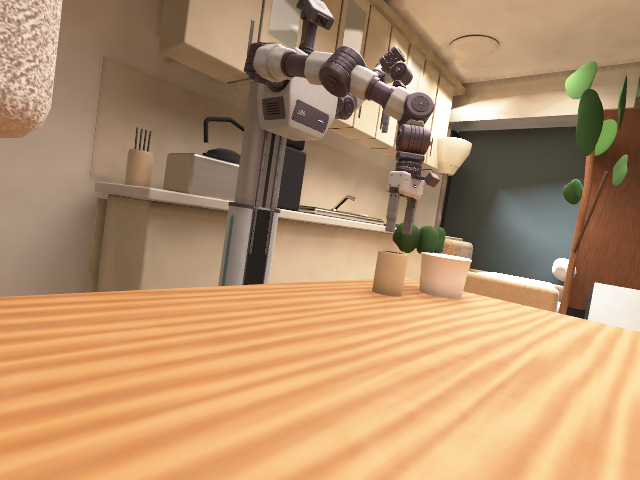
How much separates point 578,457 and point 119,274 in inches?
71.33

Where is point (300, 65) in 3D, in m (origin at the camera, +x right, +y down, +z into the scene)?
(-0.055, -0.491, 1.051)

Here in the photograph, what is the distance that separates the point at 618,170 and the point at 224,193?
108.22 inches

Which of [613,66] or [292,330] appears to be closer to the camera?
[292,330]

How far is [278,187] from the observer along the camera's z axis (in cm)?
153.3

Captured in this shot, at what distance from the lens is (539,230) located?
3827 millimetres

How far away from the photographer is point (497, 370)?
480mm

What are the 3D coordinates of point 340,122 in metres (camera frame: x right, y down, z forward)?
(0.150, -0.860, 2.733)

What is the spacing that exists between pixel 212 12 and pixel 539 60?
10.255 feet

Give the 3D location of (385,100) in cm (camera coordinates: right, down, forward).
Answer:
(16.5, -35.1, 93.9)

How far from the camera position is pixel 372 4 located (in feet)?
9.15

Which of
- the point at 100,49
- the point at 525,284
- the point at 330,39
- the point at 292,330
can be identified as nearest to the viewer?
the point at 292,330

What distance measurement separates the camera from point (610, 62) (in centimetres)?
335.6

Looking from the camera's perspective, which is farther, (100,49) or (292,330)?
(100,49)

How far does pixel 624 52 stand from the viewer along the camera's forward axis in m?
3.17

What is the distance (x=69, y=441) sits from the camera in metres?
0.23

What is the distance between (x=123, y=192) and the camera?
1.62 meters

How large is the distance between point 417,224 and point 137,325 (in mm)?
4394

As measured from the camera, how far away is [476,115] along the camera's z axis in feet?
13.61

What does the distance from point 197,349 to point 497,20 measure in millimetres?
3537

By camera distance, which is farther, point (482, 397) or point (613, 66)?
point (613, 66)

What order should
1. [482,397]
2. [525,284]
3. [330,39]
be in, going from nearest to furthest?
[482,397] < [330,39] < [525,284]

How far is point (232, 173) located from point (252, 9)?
35.72 inches
